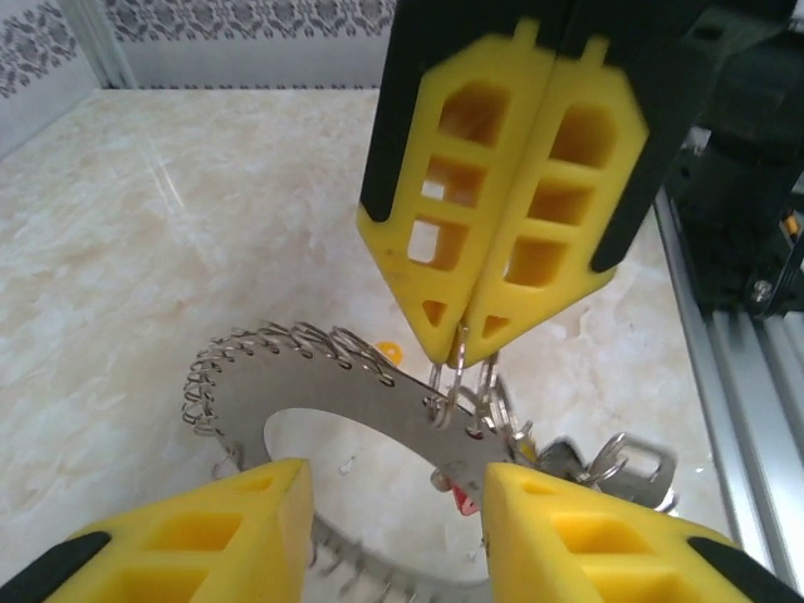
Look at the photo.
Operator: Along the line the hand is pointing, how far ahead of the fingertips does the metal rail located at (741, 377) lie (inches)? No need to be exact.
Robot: 7 inches.
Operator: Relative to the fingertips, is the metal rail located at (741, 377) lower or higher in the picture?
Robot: Higher.
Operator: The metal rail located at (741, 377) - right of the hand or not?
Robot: Yes.
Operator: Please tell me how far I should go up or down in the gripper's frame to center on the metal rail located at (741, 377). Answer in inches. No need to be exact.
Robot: 4 inches down.
